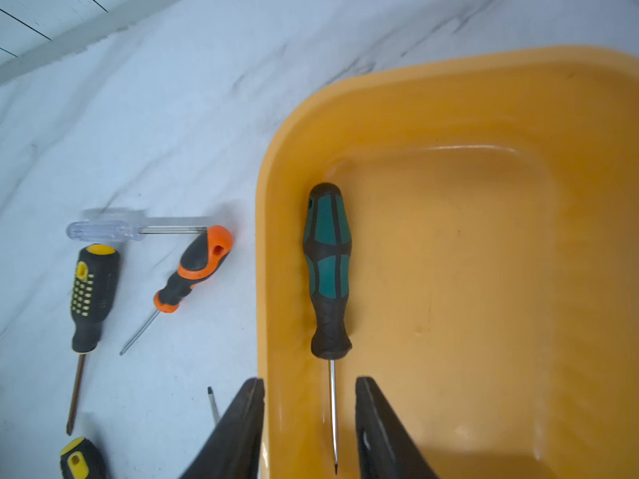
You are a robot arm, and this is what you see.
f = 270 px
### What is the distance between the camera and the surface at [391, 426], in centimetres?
around 7.0 centimetres

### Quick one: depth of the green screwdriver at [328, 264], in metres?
around 0.156 metres

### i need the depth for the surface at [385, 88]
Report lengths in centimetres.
around 11.4 centimetres

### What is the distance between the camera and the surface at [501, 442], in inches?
around 6.4 inches

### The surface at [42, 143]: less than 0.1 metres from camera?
no

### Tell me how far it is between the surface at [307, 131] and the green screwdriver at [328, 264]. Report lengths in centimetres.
around 6.8 centimetres

